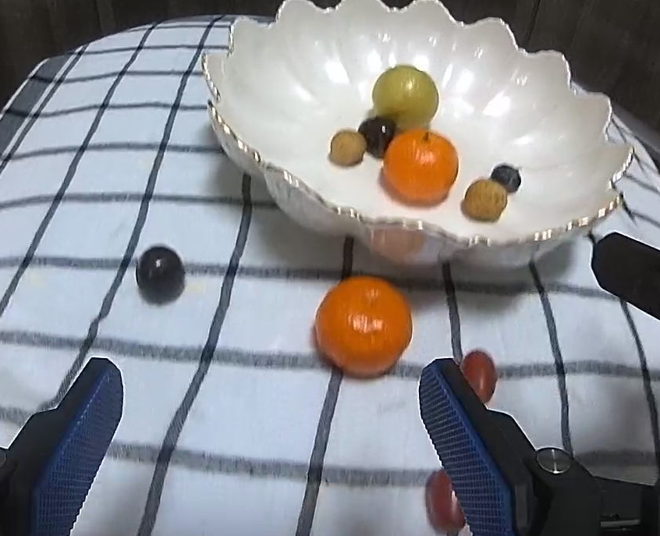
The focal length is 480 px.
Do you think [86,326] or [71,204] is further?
[71,204]

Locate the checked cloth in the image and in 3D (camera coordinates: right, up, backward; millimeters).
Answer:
(199, 489), at (-51, -91, -176)

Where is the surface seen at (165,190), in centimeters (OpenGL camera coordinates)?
(-10.2, 4.8, -28.3)

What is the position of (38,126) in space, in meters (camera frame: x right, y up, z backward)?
(-0.225, 0.109, -0.311)

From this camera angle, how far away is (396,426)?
206 mm

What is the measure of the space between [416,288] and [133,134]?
0.734ft

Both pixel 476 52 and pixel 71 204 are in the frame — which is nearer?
pixel 71 204

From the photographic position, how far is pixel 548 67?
1.095 ft

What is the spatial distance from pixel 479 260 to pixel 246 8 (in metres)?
0.633

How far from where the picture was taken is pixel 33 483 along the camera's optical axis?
0.210ft

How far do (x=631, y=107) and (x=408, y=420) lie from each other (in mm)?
555

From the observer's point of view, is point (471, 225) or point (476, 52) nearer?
point (471, 225)

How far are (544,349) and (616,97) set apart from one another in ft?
1.562

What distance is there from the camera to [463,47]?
366mm

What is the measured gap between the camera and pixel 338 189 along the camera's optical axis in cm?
29.2

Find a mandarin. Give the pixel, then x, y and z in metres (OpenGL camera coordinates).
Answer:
[364,325], at (0.015, -0.025, -0.204)

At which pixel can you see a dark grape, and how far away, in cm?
[160,272], 22.3 cm

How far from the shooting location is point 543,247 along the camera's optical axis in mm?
210

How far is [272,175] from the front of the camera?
208mm

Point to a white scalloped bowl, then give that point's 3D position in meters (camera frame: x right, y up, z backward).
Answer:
(550, 107), at (0.176, 0.121, -0.332)

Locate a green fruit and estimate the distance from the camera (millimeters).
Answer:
(403,93), 306 millimeters

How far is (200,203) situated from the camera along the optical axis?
0.281m
